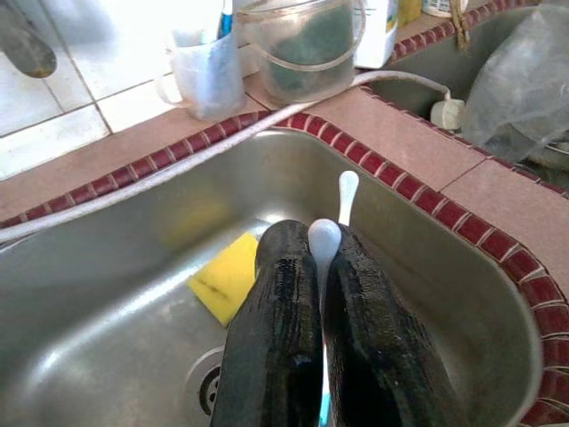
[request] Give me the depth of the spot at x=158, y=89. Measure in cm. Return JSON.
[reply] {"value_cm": 37.8}
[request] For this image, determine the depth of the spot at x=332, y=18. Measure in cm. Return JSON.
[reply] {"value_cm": 33.3}
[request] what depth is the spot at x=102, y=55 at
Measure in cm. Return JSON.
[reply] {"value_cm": 33.4}
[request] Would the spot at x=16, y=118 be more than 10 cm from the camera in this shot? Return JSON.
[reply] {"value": true}
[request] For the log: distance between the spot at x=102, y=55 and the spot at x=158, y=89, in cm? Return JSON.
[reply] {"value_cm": 6.0}
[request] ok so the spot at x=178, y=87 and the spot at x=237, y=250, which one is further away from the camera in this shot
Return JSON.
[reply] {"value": "spot at x=237, y=250"}
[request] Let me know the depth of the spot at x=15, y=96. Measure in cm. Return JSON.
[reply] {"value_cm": 31.3}
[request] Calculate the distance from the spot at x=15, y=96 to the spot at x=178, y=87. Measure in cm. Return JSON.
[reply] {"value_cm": 13.9}
